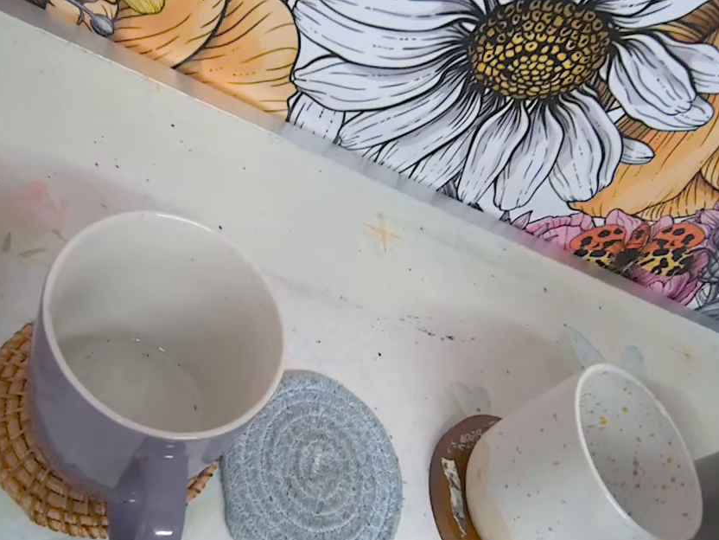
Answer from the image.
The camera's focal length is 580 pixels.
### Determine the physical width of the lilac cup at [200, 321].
About 7.0 centimetres across.

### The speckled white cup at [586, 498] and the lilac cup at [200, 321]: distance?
That's roughly 19.4 centimetres.

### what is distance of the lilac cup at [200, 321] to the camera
Depth: 26.4 centimetres.

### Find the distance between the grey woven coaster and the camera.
About 30.8 centimetres.

